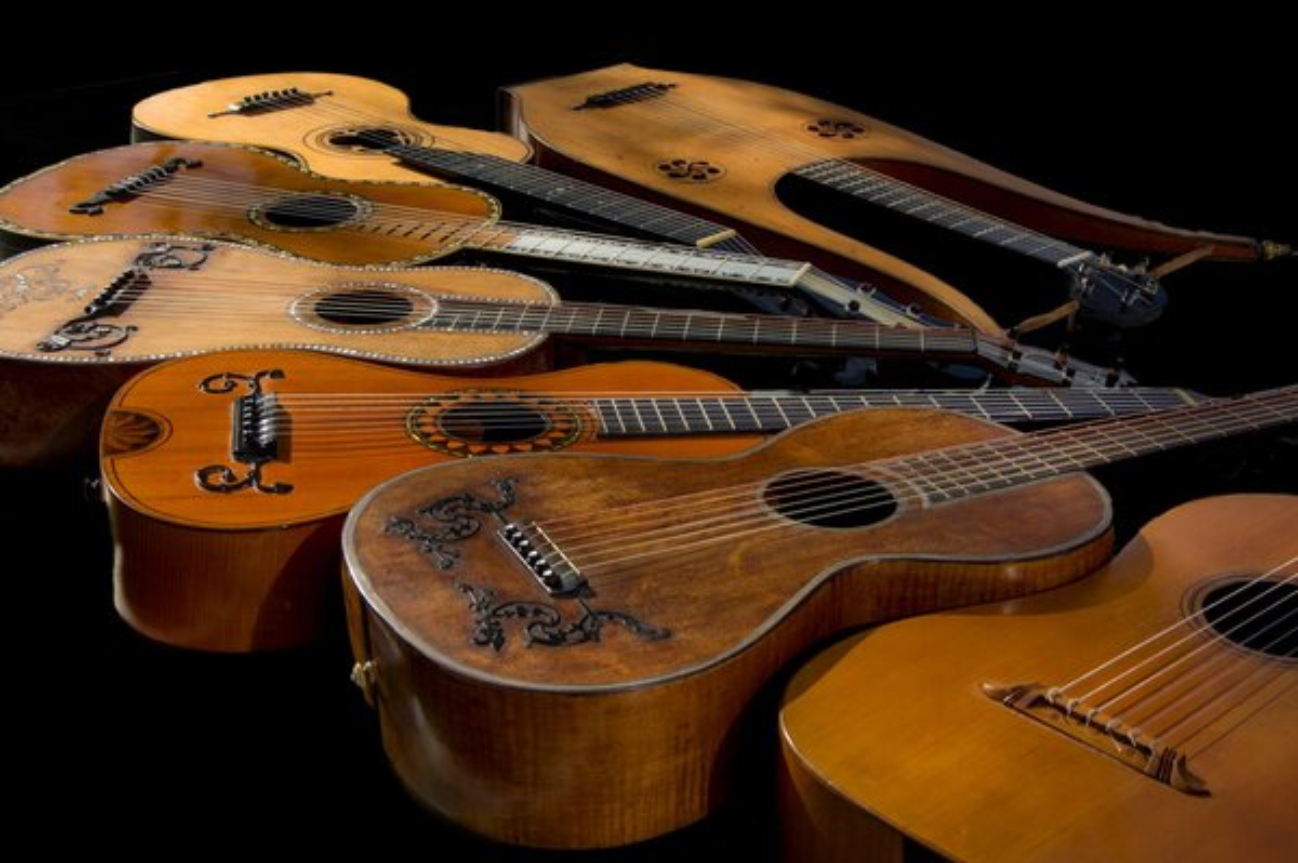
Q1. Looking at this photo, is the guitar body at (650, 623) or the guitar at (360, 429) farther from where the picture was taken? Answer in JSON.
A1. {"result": "guitar"}

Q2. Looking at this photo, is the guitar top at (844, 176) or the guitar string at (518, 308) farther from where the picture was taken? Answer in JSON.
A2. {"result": "guitar top"}

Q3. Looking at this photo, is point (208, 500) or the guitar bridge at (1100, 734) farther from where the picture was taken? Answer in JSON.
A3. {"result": "point (208, 500)"}

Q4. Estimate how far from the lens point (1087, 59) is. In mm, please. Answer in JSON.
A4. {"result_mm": 1721}

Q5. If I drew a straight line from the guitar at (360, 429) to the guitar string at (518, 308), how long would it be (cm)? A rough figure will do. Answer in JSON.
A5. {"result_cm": 20}

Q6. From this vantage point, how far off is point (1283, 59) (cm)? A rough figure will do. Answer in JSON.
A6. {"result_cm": 161}

